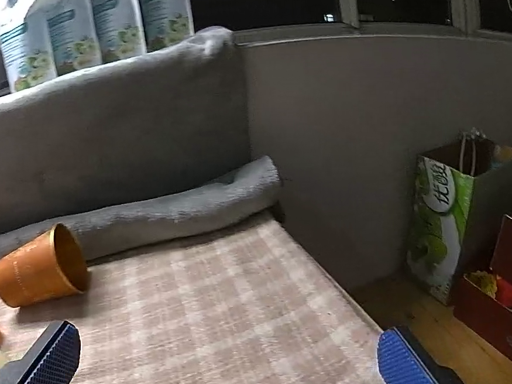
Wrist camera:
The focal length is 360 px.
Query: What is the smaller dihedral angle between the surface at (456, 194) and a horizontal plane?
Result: 90°.
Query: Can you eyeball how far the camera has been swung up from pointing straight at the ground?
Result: 65°.
